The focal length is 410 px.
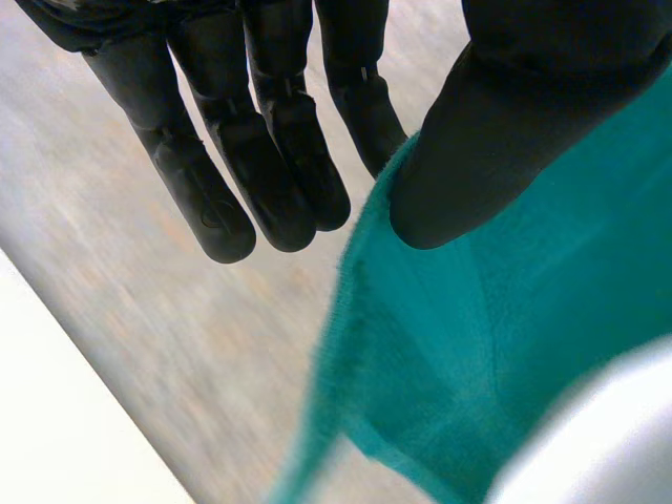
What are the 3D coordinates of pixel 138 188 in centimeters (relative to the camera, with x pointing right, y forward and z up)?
(-31.4, 64.8, 10.6)

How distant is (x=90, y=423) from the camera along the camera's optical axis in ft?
1.772

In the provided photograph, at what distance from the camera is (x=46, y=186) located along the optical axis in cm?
65.9

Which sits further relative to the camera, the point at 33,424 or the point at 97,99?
the point at 97,99

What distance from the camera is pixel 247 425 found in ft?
1.915

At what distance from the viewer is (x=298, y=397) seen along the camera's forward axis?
585mm

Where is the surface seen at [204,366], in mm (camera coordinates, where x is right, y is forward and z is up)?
(-194, 601, -163)

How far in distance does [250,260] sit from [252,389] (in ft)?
0.612

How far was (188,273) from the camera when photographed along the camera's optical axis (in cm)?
62.5

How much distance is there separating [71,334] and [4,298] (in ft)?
0.327

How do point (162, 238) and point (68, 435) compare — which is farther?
point (162, 238)

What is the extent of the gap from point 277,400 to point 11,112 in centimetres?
64.6

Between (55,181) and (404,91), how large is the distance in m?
0.577

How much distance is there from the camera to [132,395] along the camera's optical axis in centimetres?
60.3

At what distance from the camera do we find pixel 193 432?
0.588 meters

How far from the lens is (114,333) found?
2.025 feet

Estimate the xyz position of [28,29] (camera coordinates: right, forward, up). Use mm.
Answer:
(-528, 702, 387)

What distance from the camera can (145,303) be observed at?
2.039ft

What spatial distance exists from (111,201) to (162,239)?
0.353 feet

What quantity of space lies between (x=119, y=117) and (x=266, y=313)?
40.5cm

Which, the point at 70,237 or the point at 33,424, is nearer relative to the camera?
the point at 33,424
